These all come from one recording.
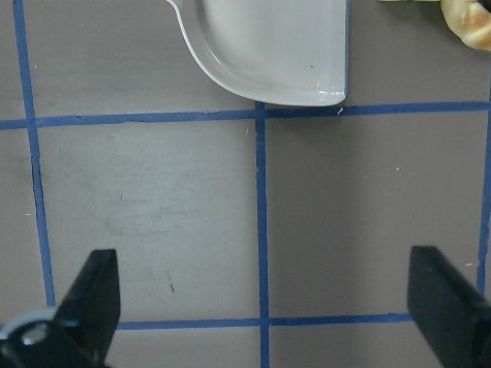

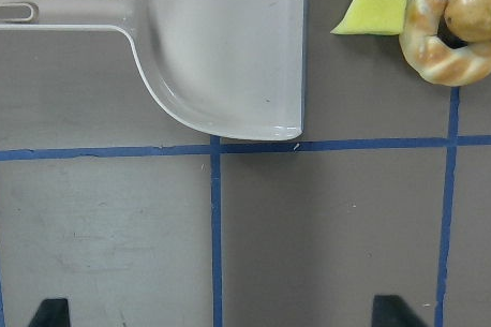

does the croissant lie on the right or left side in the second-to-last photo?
right
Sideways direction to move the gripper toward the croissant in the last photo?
right
